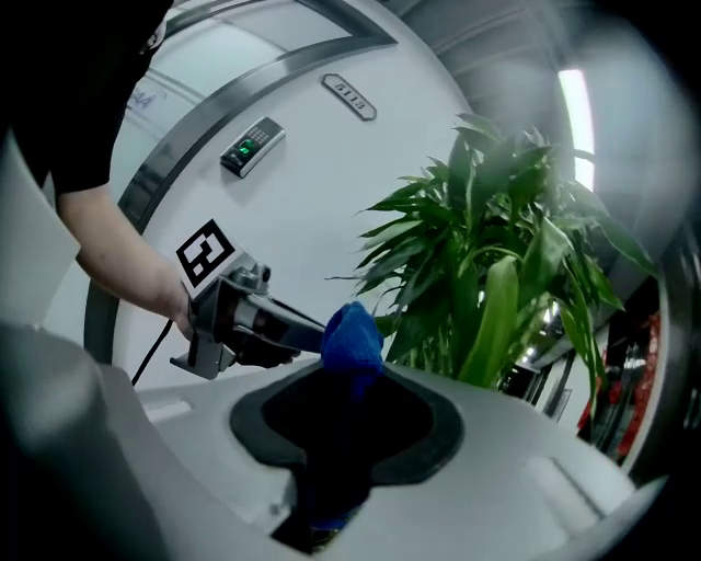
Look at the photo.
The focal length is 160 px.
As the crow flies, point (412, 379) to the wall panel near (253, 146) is 21.9 in.
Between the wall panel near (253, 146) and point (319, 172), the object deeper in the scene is point (319, 172).
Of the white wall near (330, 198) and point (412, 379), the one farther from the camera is the white wall near (330, 198).
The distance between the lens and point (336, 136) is 17.9 in.
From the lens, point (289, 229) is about 17.4 in away.
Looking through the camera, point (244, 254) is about 5.6 in away.
